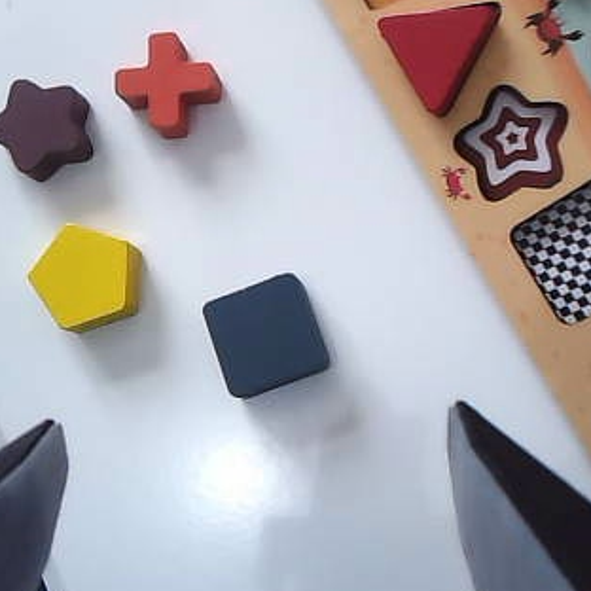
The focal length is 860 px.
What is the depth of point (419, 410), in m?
0.268
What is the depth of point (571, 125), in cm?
25.4
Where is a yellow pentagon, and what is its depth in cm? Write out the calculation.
Location: (86, 277)
Opposite edges: (36, 264), (136, 299)
Size in pixels = √((136 - 36)² + (299 - 264)²) = 106 px
Real size ≈ 3.5 cm
Distance = focal length × real size / size in pixels = 860 × 3.5 / 106 = 28.4 cm
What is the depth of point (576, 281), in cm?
25.5
